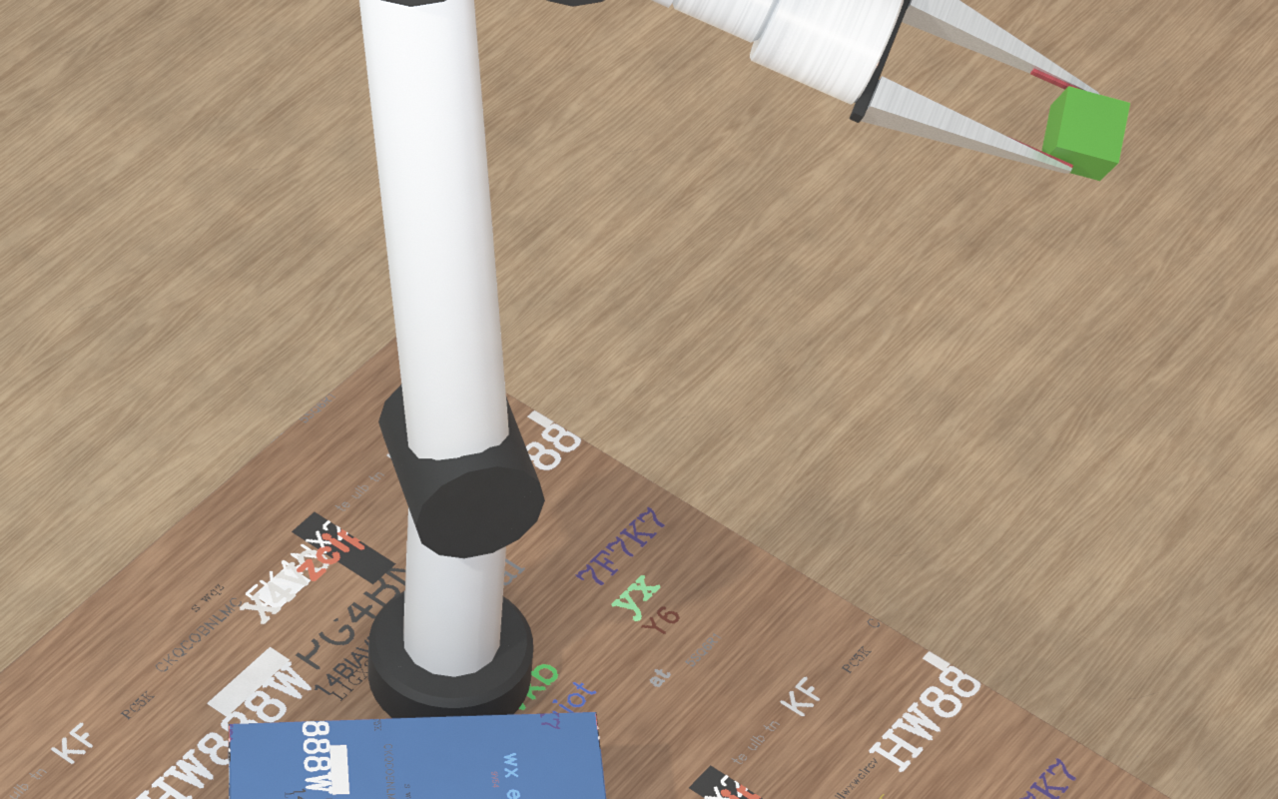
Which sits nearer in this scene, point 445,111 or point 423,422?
point 445,111

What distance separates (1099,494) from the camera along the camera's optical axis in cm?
328.4

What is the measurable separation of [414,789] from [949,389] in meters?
1.32

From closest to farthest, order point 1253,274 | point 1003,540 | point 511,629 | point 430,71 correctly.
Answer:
point 430,71, point 511,629, point 1003,540, point 1253,274

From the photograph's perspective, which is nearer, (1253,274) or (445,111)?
(445,111)

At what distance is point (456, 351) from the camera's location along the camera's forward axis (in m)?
2.02

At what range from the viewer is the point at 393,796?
6.925 ft

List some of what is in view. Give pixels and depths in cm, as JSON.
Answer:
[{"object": "block", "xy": [1086, 132], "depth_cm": 207.1}]

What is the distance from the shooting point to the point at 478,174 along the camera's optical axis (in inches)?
76.44

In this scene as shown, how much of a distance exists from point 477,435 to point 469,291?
0.11 meters

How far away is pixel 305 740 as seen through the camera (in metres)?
2.13

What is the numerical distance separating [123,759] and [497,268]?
1.26 m

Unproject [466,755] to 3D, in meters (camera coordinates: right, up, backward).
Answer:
(-0.095, -0.195, -2.133)

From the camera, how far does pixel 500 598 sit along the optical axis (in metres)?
2.20

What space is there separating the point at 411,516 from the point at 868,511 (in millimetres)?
1178

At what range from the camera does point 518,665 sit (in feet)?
7.31

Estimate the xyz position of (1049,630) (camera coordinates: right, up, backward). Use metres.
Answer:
(0.336, -0.189, -3.177)

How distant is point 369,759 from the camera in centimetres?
212.7
